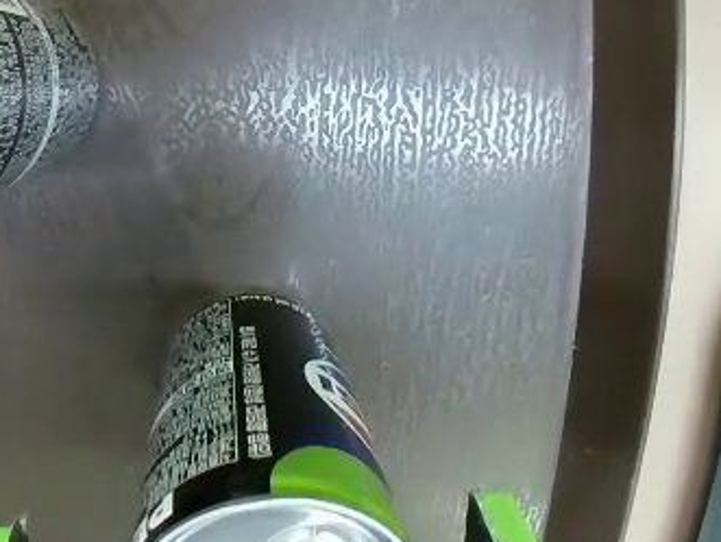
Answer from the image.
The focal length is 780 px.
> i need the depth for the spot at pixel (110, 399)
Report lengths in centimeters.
Maybe 23.0 centimeters.
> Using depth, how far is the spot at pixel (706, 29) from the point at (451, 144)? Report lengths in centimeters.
9.8 centimeters
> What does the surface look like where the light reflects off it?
It has a rippled, mottled texture with bright, wavy streaks.
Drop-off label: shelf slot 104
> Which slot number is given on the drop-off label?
The label gives slot 104.
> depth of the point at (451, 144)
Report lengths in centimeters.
It's about 22.7 centimeters away.
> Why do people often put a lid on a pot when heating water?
A lid traps heat and steam, so the water boils faster.
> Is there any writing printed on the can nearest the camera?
Yes, there is.
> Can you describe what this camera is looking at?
A mostly black can with a green patch and pale printing is near the bottom, on a shiny grey-brown surface. Part of another printed can-like object shows at the upper left, and bright green gripper tips poke in at the bottom edge. A dark band and a pale strip run down the right side.
